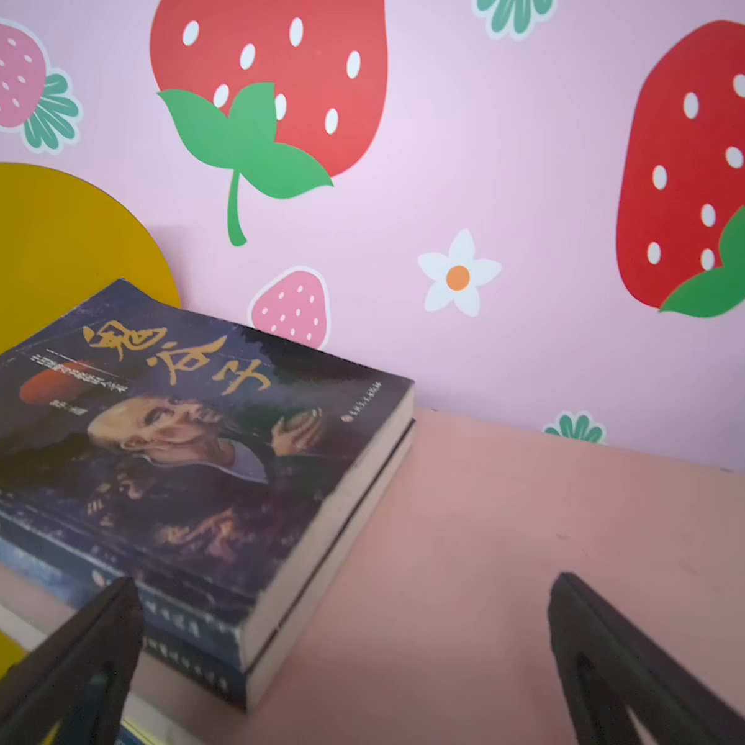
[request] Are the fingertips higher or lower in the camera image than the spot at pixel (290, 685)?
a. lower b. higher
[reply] b. higher
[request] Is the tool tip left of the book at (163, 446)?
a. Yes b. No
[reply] b. No
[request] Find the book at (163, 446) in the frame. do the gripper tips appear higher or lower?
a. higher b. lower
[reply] b. lower
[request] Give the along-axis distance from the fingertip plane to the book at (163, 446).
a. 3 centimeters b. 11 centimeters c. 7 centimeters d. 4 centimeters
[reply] c. 7 centimeters
